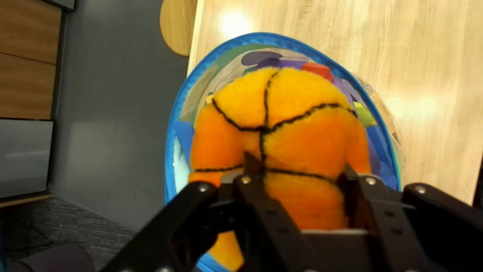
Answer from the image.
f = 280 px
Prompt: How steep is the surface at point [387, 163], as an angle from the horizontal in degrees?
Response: 12°.

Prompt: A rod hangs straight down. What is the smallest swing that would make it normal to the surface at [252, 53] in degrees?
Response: 89°.

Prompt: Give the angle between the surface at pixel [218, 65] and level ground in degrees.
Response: 88°.

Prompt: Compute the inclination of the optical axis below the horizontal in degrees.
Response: 66°.

